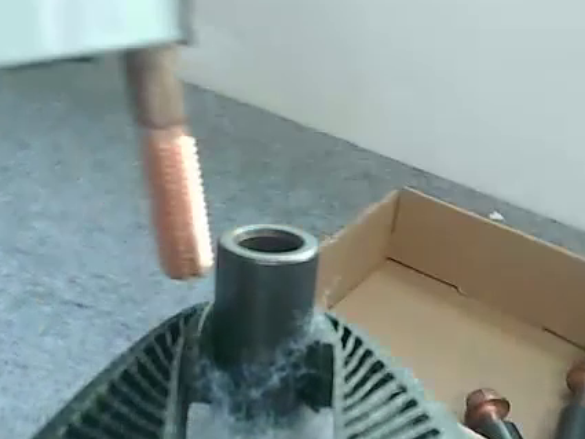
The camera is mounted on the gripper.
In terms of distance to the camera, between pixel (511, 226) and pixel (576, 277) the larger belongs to pixel (511, 226).
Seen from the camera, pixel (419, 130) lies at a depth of 52 cm.
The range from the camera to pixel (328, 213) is 44 cm.
